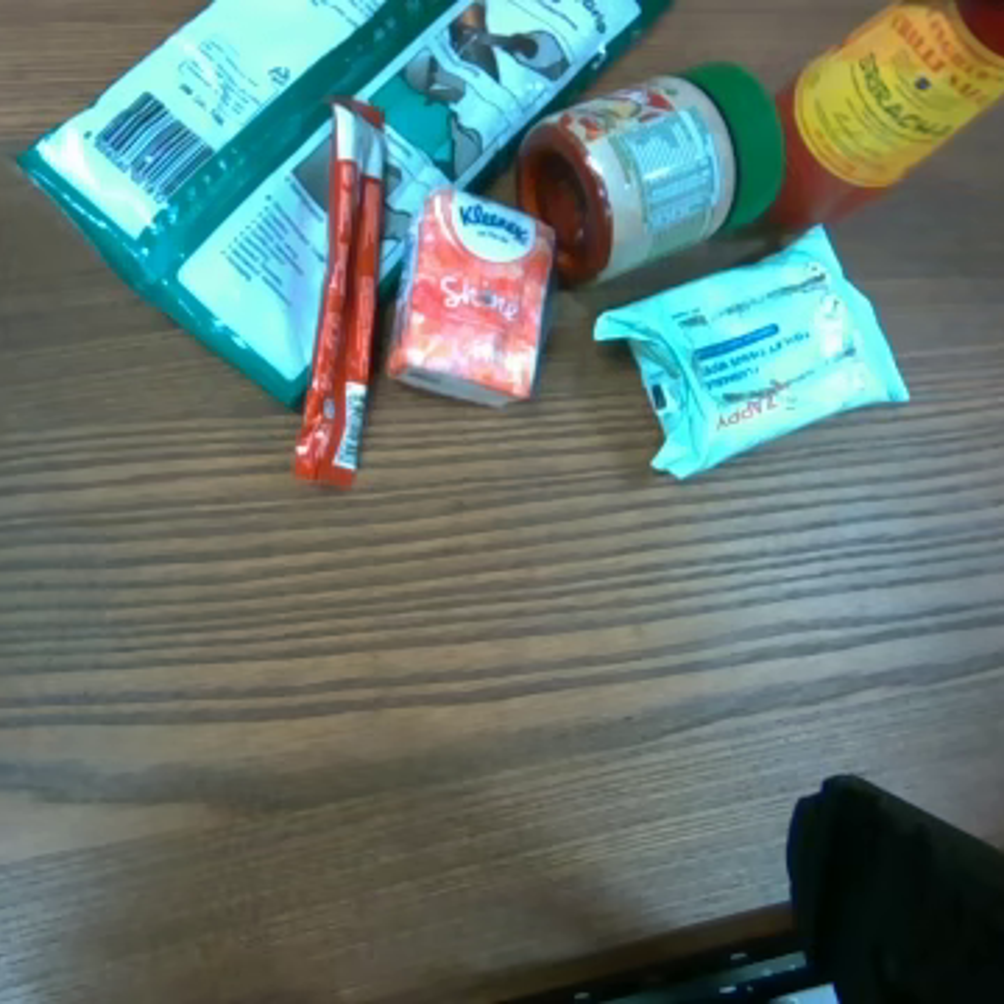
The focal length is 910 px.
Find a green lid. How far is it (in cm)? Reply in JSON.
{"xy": [729, 85], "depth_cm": 34.0}
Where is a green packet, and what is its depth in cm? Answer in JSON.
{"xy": [185, 168], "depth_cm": 34.5}
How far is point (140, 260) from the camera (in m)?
0.337
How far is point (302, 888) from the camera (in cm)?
33.1
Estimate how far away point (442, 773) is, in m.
0.347
